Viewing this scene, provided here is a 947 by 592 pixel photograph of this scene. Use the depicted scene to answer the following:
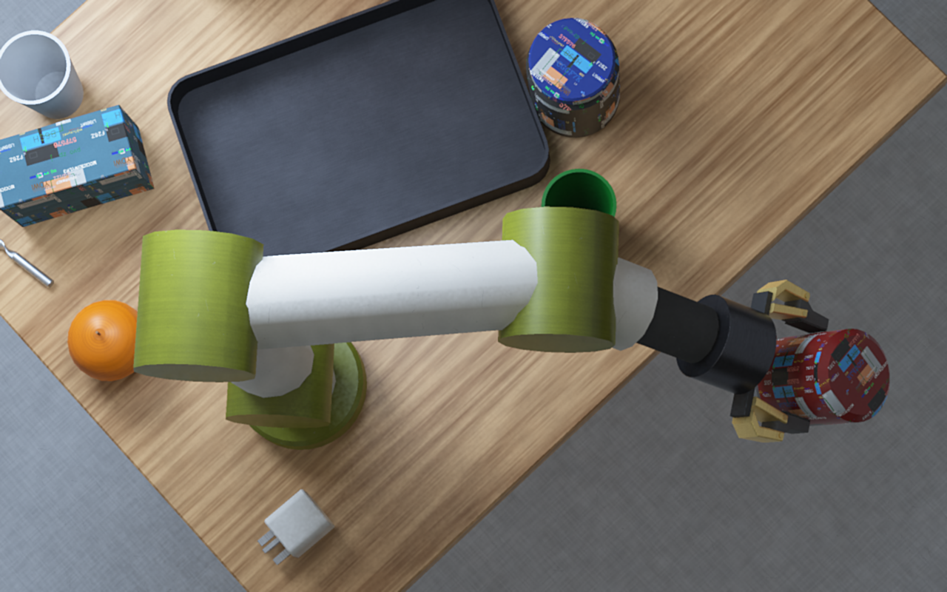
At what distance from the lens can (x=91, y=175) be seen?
6.381ft

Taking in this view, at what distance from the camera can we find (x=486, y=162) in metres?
1.999

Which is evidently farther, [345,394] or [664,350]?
[345,394]

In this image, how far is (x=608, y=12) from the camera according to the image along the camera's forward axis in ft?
6.628

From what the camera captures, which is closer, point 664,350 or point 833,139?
point 664,350

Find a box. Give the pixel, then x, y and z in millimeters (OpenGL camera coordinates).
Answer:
(72, 166), at (-360, 116, -1948)

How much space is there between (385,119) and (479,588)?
29.28 inches

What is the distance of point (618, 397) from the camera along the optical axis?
2580 mm

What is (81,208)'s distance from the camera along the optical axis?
2.017 metres

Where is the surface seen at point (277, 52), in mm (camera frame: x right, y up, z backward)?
(-183, 227, -2015)

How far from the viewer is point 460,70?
2.017m

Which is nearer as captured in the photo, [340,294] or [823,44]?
[340,294]

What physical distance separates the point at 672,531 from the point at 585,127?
735mm

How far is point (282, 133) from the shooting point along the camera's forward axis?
79.48 inches

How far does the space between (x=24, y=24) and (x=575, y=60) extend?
1.067m

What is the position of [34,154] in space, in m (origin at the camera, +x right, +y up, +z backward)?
(-0.395, 0.128, -1.953)

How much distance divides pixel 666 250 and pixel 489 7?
284 mm

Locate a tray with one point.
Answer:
(360, 128)

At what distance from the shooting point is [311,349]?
1.821 m
